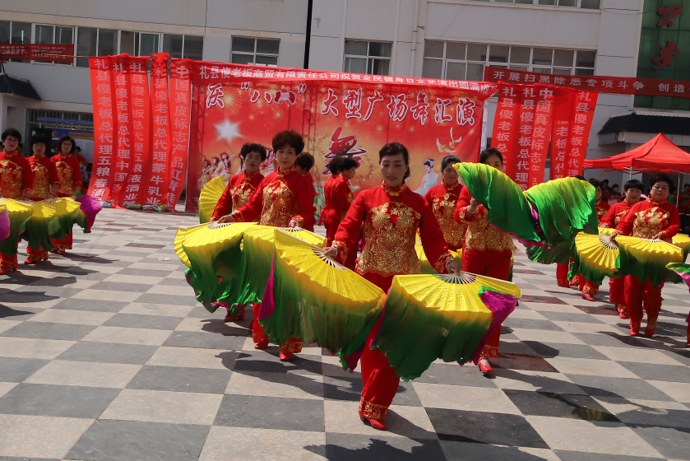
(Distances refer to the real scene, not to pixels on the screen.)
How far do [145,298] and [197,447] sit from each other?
11.4 ft

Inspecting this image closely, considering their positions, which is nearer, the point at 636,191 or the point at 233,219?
the point at 233,219

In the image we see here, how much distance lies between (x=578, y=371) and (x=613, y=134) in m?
14.7

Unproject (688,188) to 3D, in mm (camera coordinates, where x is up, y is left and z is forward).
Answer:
(974, -7835, 16510)

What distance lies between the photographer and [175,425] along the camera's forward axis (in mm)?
3406

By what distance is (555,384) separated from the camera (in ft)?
15.5

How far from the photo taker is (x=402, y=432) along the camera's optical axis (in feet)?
11.8

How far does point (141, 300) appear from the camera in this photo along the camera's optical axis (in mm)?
6337

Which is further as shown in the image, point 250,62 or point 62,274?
point 250,62

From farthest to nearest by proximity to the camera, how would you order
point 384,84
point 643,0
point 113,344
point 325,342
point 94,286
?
point 643,0
point 384,84
point 94,286
point 113,344
point 325,342

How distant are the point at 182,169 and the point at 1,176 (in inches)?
274

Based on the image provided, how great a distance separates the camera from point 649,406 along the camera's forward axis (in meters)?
4.38

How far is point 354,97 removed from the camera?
44.7 ft

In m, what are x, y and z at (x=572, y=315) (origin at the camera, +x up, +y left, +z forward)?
(-0.87, -2.33, 7.40)

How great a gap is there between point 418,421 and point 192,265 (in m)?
1.63

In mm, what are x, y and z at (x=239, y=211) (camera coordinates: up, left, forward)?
(136, 739, 4956)

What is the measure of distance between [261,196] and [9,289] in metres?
2.91

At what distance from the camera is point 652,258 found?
5933 millimetres

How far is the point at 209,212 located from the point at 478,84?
28.8 feet

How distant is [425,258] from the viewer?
3996 mm

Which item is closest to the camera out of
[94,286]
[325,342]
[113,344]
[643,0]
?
[325,342]

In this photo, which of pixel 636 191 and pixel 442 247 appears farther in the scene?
pixel 636 191

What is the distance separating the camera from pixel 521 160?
45.7 feet
